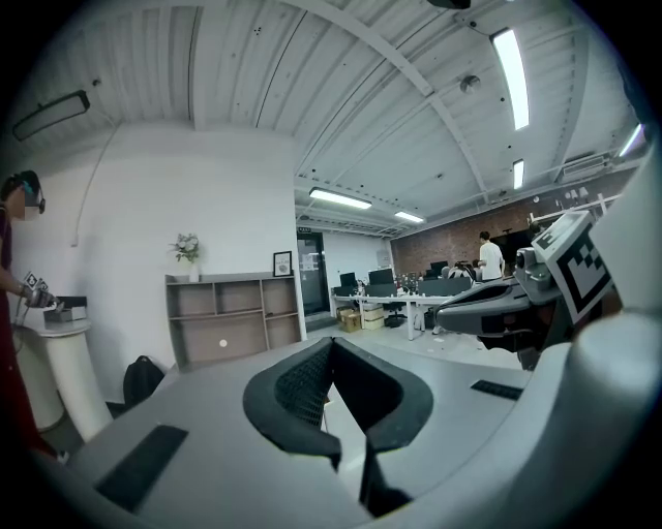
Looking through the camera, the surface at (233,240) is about 1.08 m away.
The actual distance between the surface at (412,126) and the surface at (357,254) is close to 3.91 m.
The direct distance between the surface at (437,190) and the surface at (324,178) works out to 2.61 m.
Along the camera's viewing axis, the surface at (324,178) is 2.52 m out.
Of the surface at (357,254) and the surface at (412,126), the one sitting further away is the surface at (357,254).
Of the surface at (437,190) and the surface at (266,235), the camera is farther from the surface at (437,190).
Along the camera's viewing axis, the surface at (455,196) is 3.23 m out.
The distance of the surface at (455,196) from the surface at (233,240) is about 4.78 m.
